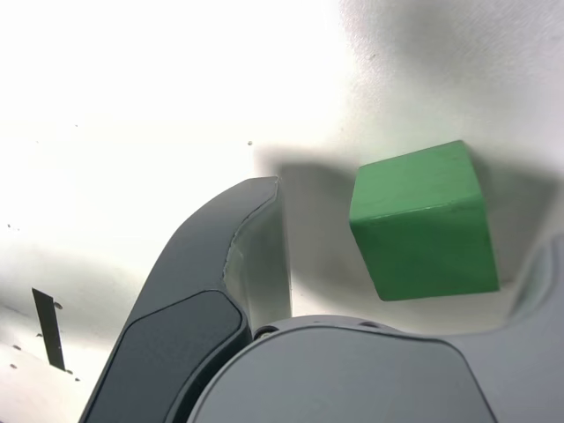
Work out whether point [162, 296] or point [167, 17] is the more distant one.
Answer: point [167, 17]
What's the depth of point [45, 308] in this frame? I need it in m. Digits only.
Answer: 0.306
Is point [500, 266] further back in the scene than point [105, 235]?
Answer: no
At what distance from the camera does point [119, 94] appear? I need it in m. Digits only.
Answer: 0.157
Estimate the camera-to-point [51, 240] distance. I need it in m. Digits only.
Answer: 0.241
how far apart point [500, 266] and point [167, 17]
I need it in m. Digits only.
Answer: 0.176
